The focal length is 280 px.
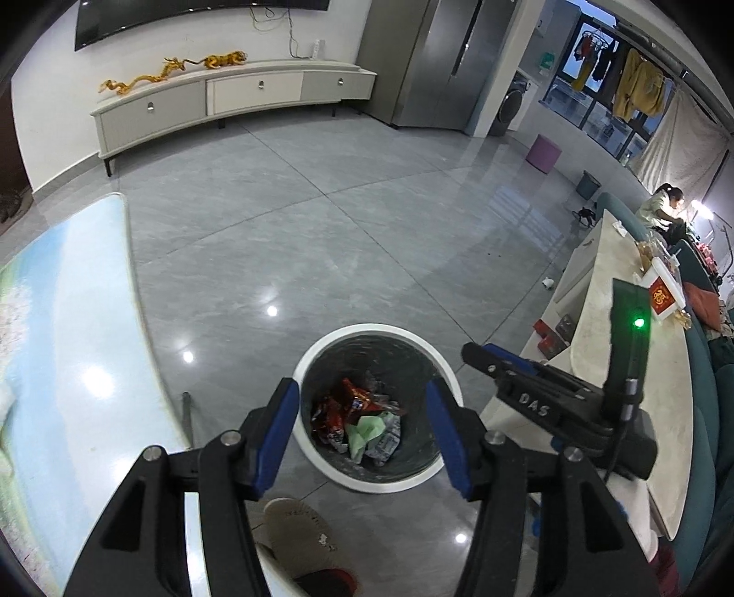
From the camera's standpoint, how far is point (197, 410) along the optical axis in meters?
0.525

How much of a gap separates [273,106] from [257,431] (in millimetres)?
1863

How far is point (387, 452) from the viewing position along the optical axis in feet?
1.613

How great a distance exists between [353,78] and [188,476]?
84.82 inches

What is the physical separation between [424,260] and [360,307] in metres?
0.328

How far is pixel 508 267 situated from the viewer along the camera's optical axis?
1.074 metres

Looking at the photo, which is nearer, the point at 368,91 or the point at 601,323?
the point at 601,323

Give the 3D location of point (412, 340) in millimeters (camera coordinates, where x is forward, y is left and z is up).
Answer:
(437, -77, -48)

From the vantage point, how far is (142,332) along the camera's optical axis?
151 millimetres

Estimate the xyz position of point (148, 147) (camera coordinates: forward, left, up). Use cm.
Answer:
(110.1, 128.6, 96.6)

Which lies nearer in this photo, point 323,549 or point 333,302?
point 323,549

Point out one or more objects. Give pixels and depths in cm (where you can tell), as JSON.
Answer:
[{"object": "grey tiled floor", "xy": [367, 239], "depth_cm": 95.5}, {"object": "dark liner", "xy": [320, 353], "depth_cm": 40.4}, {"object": "glossy printed table", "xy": [69, 345]}, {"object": "crumpled red snack wrapper", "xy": [351, 408], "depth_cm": 49.4}]

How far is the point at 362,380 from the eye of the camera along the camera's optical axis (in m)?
0.530

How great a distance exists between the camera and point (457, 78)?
153.4cm

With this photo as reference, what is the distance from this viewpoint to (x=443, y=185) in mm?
1357

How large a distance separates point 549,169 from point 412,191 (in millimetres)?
2252

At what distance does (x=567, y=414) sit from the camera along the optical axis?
0.118 metres

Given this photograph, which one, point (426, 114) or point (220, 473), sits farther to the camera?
point (426, 114)
